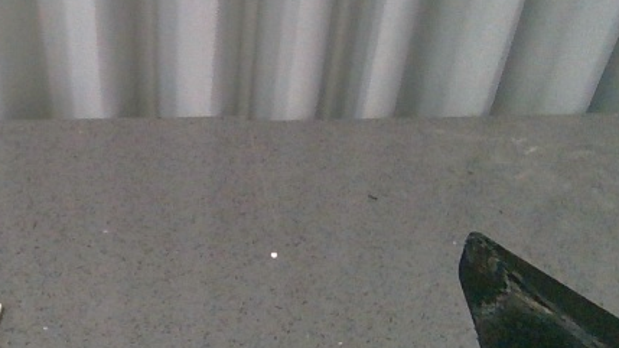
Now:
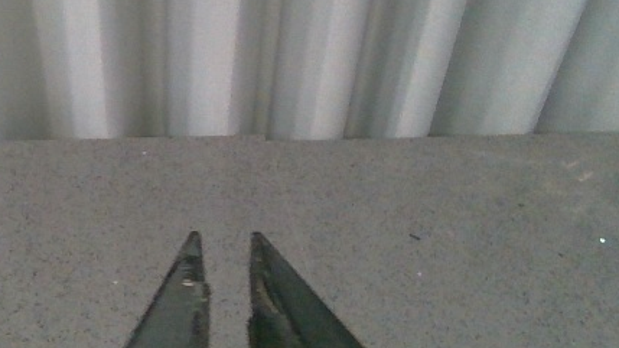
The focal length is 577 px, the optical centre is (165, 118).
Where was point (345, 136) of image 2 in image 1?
[318, 117]
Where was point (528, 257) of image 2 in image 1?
[471, 213]
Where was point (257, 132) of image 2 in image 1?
[239, 112]
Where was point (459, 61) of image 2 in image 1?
[420, 49]
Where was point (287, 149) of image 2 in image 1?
[264, 127]
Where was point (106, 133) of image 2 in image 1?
[101, 113]
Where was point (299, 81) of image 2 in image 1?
[275, 67]
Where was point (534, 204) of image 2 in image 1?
[482, 172]
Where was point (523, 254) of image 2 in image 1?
[467, 211]
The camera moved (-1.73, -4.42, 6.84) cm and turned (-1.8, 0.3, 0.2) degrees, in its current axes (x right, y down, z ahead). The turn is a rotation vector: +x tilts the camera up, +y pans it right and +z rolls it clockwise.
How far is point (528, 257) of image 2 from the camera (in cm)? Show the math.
Match in image 1: (471, 213)
Lens distortion: small
With the camera's turn undone = (471, 213) rotated by (1.8, -0.3, -0.2) degrees = (466, 193)
Disparity in y = 193 - 257 = -64 px
Pixels from centre = 193 - 118 = 75 px
Depth = (focal length * move down - pixels from centre * move ahead) / disparity = (577 * (-4.42) - 75 * 6.84) / (-64) = (-2550.34 - 513) / (-64) = -3063.34 / (-64) = 47.9 cm
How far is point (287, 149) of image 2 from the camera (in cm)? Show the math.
Match in image 1: (264, 127)
Lens distortion: small
With the camera's turn undone = (264, 127) rotated by (1.8, -0.3, -0.2) degrees = (261, 109)
Disparity in y = 109 - 149 = -40 px
Pixels from centre = 109 - 118 = -9 px
Depth = (focal length * move down - pixels from centre * move ahead) / disparity = (577 * (-4.42) - (-9) * 6.84) / (-40) = (-2550.34 - (-61.56)) / (-40) = -2488.78 / (-40) = 62.2 cm
